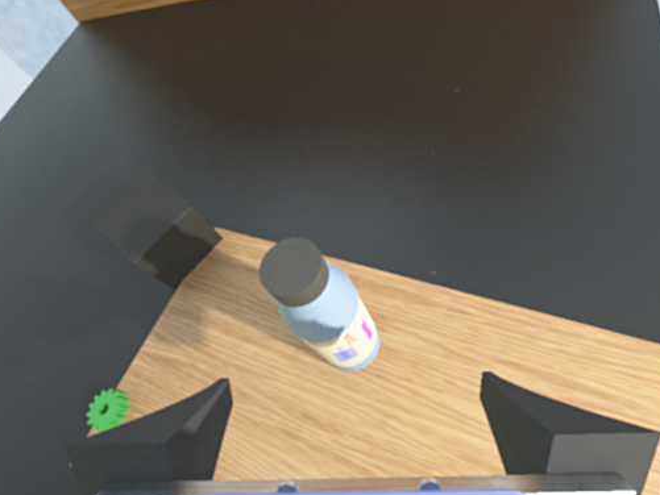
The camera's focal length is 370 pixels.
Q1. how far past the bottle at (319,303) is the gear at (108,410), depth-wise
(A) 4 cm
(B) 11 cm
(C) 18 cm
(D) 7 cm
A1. (B) 11 cm

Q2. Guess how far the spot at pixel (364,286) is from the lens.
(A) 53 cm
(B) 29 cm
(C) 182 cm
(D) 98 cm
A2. (B) 29 cm

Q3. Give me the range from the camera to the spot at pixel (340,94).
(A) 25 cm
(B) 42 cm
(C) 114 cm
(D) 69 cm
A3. (B) 42 cm

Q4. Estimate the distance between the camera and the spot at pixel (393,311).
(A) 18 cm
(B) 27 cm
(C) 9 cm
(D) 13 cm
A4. (B) 27 cm

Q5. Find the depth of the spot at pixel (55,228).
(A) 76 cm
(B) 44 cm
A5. (B) 44 cm

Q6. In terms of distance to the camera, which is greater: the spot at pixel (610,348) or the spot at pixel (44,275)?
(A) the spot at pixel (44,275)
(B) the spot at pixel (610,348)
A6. (A) the spot at pixel (44,275)

